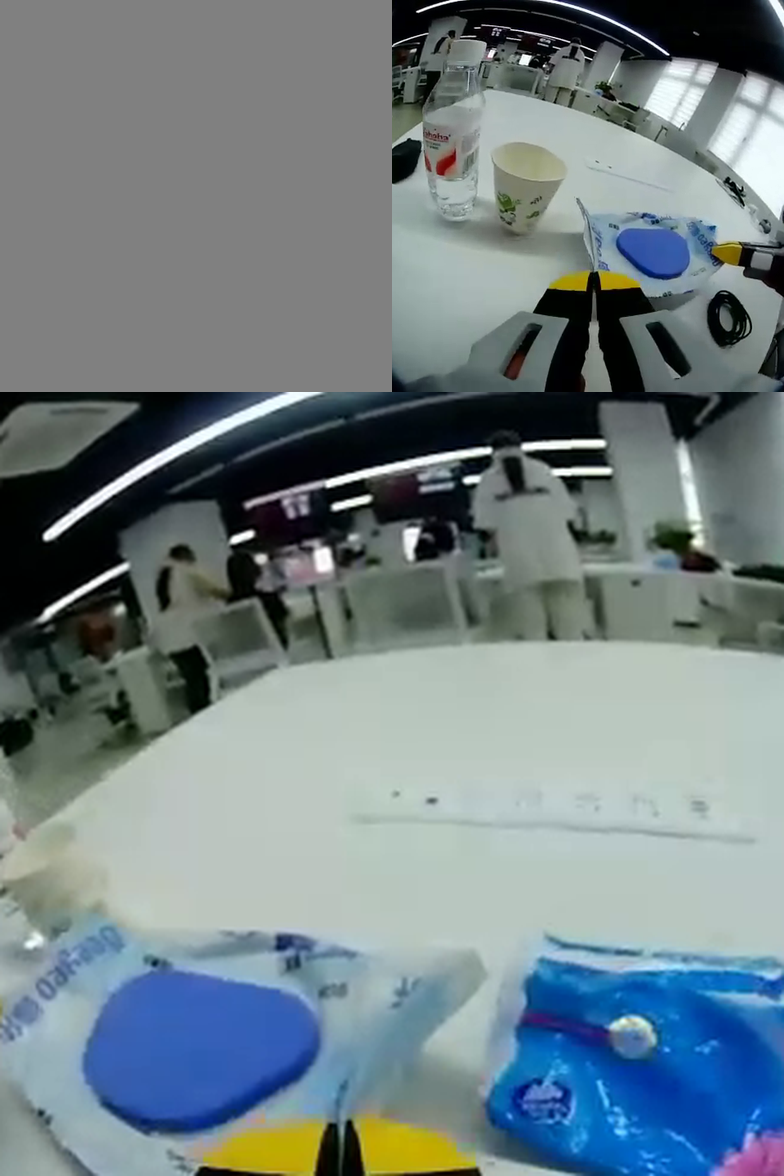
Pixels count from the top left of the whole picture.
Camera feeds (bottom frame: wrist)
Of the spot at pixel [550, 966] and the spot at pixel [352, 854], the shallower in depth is the spot at pixel [550, 966].
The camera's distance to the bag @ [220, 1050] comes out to 14.9 cm.
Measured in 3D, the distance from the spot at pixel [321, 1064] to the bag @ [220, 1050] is 3.9 cm.
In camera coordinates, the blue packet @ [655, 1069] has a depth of 14.3 cm.
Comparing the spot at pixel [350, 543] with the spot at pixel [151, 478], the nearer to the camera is the spot at pixel [350, 543].
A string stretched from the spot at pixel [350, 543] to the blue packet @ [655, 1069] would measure 372.5 cm.
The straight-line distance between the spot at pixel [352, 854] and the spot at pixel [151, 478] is 561.8 cm.
